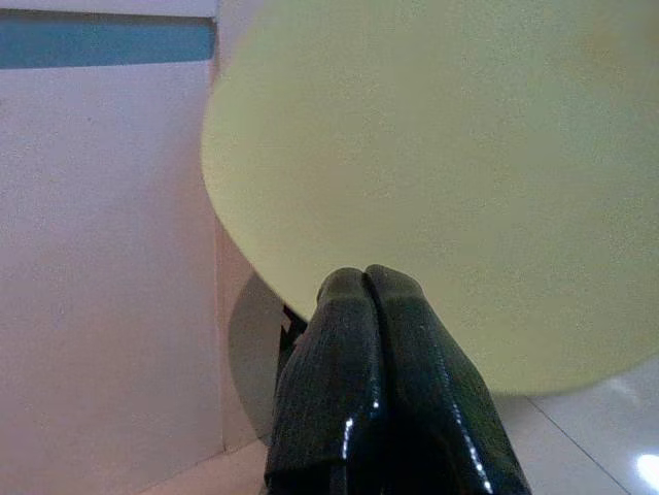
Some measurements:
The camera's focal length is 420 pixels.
**Question:** Is pixel (381, 342) or pixel (211, 71) the nearer one?
**Answer:** Pixel (381, 342), by the look of it.

**Question:** Is pixel (589, 460) nearer the camera than pixel (140, 47), or is it the reverse?
**Answer:** Pixel (140, 47) sits closer.

**Question:** Give the depth of pixel (30, 224) relative to the camera. (in m)
**Answer:** 0.406 m from the camera.

**Question:** Estimate the camera's range to pixel (228, 54). (in m)
**Answer:** The depth is 0.398 m.

**Question:** If I drew a straight line from pixel (140, 47) to pixel (381, 342), how long would it be? (in m)
**Answer:** ~0.390 m

**Question:** Any idea how far pixel (589, 460) is from pixel (228, 54)? (in m)
**Answer:** About 1.036 m, straight-line.

**Question:** depth from camera for pixel (350, 345)
(in m)
**Answer:** Roughly 0.065 m.

